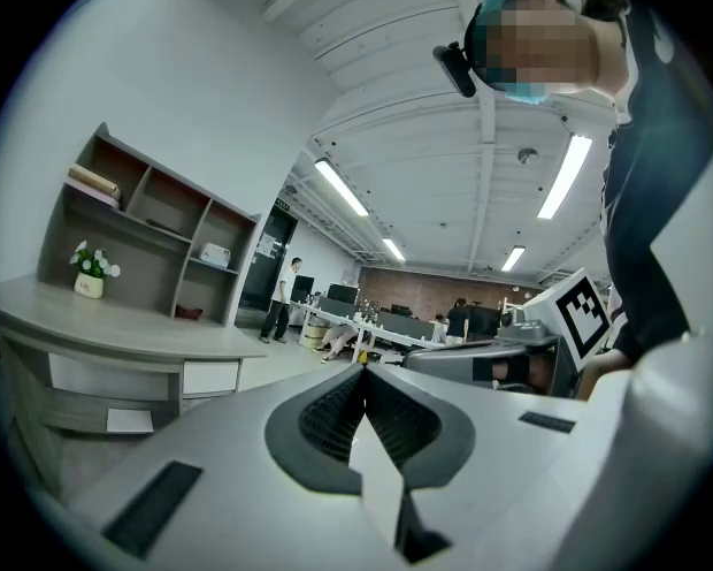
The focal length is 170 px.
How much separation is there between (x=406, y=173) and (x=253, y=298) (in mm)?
3959

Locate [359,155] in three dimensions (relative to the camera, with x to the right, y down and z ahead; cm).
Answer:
(3.2, -179.3, 203.8)

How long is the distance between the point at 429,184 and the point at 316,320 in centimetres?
306.6

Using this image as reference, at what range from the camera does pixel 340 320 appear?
9.295 feet

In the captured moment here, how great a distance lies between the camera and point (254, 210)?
0.903 metres

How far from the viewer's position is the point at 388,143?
5.658 ft

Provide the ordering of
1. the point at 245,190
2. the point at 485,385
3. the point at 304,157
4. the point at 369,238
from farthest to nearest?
the point at 369,238, the point at 304,157, the point at 245,190, the point at 485,385

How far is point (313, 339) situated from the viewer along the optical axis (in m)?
3.153

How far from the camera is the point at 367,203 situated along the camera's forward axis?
3.132 m

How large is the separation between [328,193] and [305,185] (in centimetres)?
48.9

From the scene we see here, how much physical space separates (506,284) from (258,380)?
5819mm

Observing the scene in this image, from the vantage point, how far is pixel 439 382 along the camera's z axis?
0.239 ft

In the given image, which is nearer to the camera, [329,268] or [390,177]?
[390,177]

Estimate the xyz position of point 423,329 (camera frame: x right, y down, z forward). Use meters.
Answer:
(0.902, 0.601, 2.188)

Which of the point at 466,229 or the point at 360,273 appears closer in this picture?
the point at 466,229

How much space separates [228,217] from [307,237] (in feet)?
12.465

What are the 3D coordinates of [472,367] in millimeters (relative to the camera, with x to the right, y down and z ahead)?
(89, 65, 111)

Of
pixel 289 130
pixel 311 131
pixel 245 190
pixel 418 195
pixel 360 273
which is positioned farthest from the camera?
pixel 360 273

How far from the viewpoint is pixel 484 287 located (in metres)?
4.163

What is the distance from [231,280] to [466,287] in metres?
5.208

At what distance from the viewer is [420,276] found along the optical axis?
196.52 inches

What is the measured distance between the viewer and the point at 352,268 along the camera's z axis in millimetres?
5708

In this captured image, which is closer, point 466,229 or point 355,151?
point 355,151
